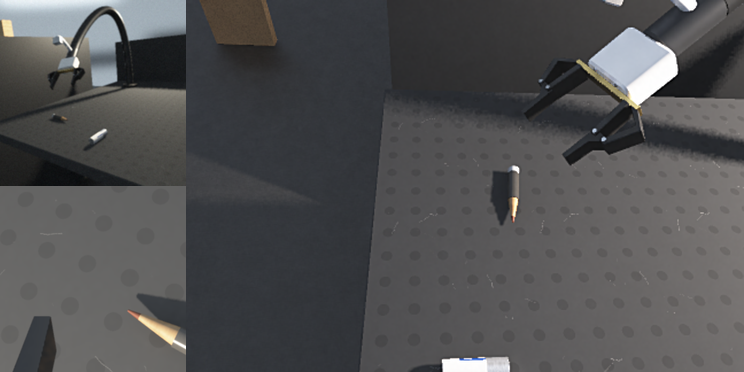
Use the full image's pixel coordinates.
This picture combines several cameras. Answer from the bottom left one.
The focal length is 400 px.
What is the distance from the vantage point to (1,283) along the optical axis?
301mm

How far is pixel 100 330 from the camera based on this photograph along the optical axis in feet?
0.908

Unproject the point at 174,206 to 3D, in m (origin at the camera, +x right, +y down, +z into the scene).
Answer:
(0.060, -0.053, 0.290)

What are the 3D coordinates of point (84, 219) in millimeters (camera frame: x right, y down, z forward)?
(-6, -45, 301)

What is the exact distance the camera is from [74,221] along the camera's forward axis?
30.2 cm

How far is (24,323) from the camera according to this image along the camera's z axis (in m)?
0.289

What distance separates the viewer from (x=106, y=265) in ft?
0.945

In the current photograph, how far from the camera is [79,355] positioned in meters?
0.275

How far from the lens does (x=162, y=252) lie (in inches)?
11.12

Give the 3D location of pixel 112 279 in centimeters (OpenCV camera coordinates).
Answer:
(1.4, 0.0, 28.5)

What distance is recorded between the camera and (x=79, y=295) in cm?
28.6

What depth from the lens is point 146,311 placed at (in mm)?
274

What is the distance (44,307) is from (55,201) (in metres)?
0.083
